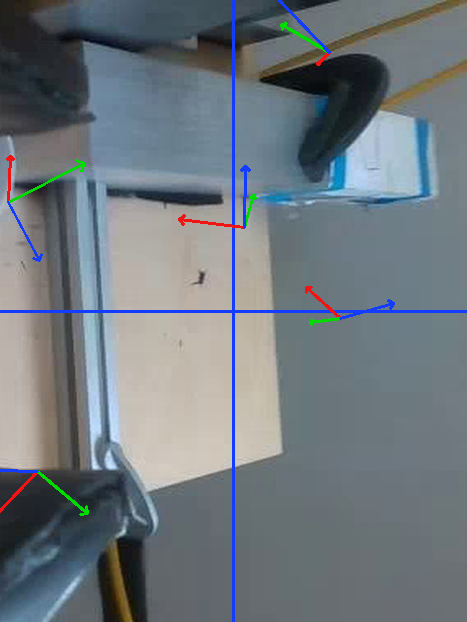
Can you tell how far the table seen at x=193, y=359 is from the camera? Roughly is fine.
Around 0.8 m.

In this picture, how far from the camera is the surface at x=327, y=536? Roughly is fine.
It's about 1.5 m away.

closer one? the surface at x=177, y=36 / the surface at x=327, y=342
The closer one is the surface at x=177, y=36.

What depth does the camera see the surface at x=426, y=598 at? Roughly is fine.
Close to 1.4 m.

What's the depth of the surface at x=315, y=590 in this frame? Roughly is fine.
1.5 m, roughly.

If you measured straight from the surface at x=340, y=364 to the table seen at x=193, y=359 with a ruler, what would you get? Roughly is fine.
approx 0.7 m

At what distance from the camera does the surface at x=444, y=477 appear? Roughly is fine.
About 1.4 m.

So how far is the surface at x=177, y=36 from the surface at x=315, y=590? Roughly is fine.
That's roughly 1.1 m.

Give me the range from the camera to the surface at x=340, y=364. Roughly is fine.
1.5 m.

